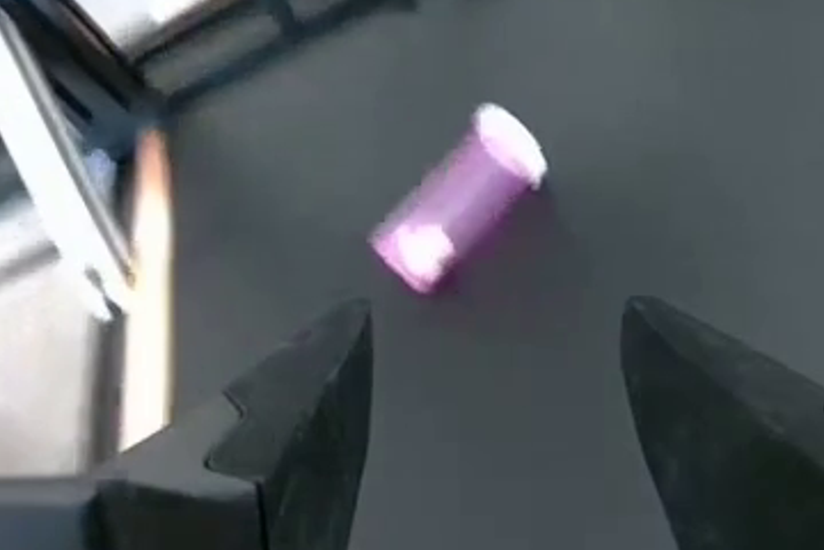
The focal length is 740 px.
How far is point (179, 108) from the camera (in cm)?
38.4
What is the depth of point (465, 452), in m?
0.21
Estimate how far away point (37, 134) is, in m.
0.32
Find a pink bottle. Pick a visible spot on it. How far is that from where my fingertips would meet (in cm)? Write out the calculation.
Where the fingertips would meet: at (496, 324), depth: about 10.9 cm
Pink bottle: at (495, 168), depth: about 25.1 cm
Ahead = object depth - fingertip depth = 25.1 - 10.9 = 14.2 cm
Right of the fingertips: about 1.4 cm
Down from the fingertips: about -2.9 cm
Straight-line distance = sqrt(ahead^2 + right^2 + down^2) = sqrt(14.2^2 + 1.4^2 + (-2.9)^2) = 14.6 cm
